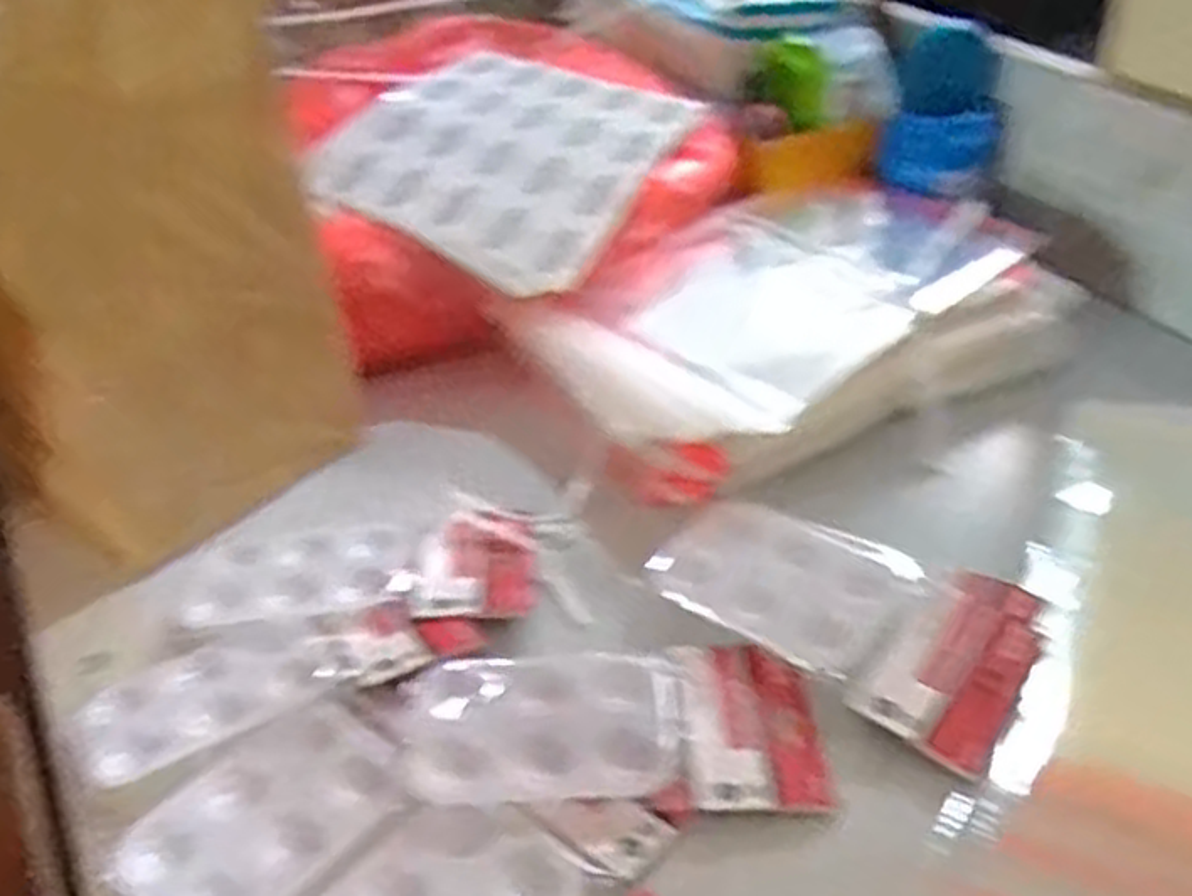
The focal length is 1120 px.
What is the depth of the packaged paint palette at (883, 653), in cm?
59.3
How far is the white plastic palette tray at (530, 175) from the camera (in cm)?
80.6
